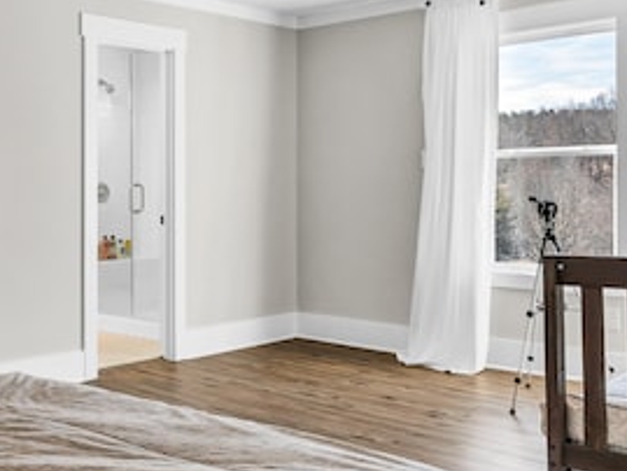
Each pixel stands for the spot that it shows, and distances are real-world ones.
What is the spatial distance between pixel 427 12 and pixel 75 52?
88.6 inches

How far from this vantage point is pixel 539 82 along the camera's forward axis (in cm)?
529

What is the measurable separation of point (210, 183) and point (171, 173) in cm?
34

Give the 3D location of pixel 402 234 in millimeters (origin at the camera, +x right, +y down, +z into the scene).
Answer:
(592, -14, 5791)

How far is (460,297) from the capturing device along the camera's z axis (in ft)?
17.4

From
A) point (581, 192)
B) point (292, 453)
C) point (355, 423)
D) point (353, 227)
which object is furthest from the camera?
point (353, 227)

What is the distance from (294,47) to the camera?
6.31m

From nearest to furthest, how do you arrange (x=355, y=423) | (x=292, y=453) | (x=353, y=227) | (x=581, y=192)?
(x=292, y=453), (x=355, y=423), (x=581, y=192), (x=353, y=227)

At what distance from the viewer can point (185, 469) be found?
1.39m

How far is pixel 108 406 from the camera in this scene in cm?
183

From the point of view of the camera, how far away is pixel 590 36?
505 centimetres

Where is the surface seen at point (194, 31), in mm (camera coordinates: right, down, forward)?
(-800, -1367, 5537)

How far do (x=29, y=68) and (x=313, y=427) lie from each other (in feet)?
8.19

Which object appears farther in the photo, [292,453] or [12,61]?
[12,61]

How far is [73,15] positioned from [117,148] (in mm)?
2307

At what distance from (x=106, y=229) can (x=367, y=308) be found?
247 cm

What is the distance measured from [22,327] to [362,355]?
2.28m

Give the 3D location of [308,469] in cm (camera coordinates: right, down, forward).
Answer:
(-1, 39, 141)

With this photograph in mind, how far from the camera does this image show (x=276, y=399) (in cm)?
453

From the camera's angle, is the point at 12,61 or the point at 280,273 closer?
the point at 12,61

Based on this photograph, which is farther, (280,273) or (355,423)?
(280,273)

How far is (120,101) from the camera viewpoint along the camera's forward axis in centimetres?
702

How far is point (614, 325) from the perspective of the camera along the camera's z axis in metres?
4.87
